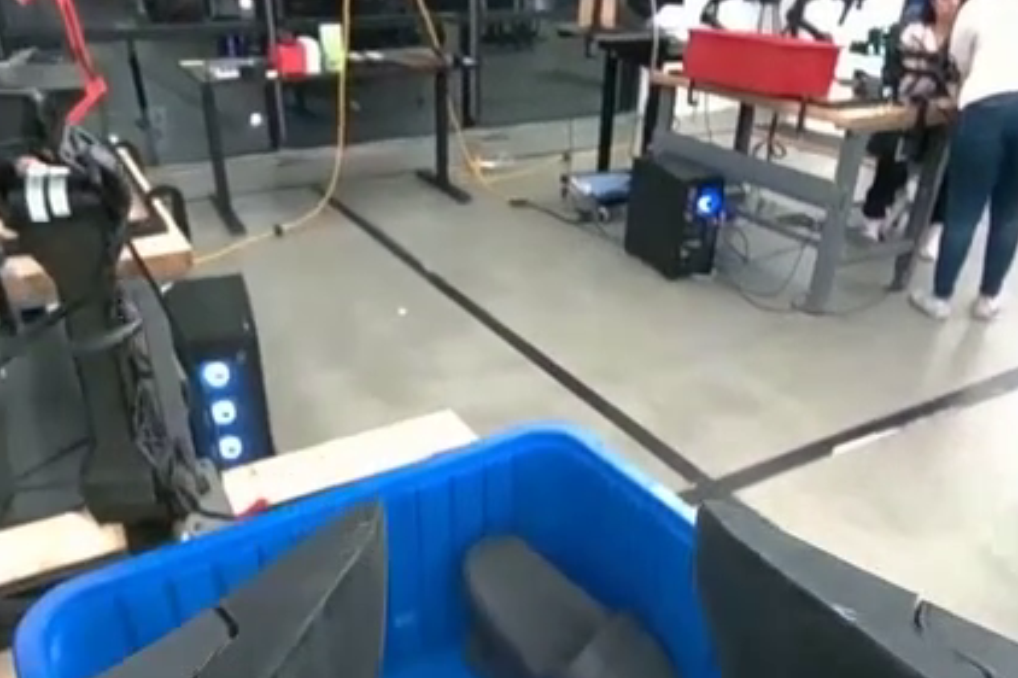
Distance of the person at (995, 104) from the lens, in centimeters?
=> Close to 294.7 centimeters.
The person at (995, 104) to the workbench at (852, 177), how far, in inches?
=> Straight line: 21.3 inches.
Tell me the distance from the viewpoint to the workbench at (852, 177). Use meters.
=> 3.161 meters, roughly.
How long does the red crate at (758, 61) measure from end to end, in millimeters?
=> My estimate is 672 millimeters.
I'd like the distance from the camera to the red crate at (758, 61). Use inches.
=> Around 129.4 inches.
